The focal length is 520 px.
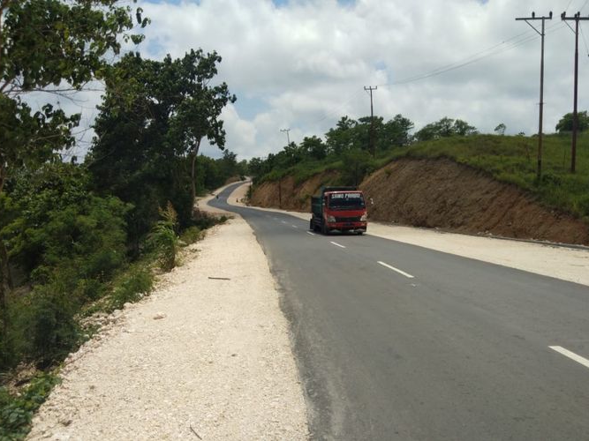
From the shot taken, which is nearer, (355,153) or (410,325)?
(410,325)

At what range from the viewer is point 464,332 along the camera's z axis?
24.0 feet

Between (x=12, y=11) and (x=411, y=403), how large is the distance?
19.9 ft

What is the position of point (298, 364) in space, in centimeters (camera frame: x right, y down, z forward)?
(4, 170, 612)

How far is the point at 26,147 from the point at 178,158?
37349 millimetres

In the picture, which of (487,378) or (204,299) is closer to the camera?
(487,378)

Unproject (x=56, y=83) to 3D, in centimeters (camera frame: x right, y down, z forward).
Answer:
(-295, -170, 651)

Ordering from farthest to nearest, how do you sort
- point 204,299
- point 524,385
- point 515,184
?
point 515,184 → point 204,299 → point 524,385

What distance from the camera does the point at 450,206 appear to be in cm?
3590

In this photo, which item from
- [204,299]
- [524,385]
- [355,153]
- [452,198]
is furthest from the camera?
[355,153]

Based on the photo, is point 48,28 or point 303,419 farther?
point 48,28

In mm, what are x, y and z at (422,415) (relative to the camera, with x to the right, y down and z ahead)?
(1128, 1722, 4555)

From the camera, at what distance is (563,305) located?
29.5ft

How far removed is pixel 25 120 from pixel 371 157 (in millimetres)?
55478

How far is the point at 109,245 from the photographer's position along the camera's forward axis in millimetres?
25904

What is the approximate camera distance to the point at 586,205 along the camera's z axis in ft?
77.7

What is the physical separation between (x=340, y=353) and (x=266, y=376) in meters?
1.18

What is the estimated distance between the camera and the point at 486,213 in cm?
3169

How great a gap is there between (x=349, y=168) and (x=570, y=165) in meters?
30.7

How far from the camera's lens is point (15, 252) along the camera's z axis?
29.3 metres

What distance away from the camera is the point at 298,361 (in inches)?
246

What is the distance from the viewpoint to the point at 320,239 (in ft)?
83.0

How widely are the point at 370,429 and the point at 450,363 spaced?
1.99 m
